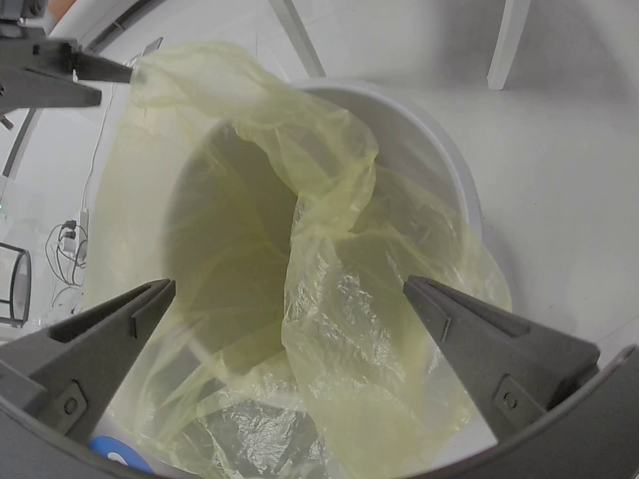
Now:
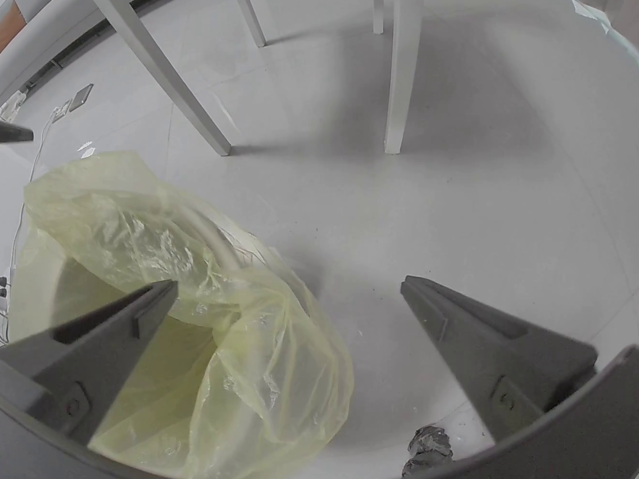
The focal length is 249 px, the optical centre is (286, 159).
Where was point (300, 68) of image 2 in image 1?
[391, 9]
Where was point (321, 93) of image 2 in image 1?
[417, 32]
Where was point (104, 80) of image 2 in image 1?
[174, 33]
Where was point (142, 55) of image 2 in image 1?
out of view
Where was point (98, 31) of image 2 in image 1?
out of view
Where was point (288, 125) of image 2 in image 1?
[386, 60]
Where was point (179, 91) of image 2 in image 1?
[290, 13]
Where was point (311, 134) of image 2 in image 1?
[411, 68]
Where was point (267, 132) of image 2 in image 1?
[365, 67]
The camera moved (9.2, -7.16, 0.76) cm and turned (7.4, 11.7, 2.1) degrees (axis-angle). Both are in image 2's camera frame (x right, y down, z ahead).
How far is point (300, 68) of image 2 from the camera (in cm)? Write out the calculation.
In image 1: (391, 9)
Lens distortion: too large to triangulate
Depth by eye ≈ 59.1 cm
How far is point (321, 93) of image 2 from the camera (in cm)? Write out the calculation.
In image 1: (417, 32)
Lens distortion: too large to triangulate
Depth by eye ≈ 52.9 cm
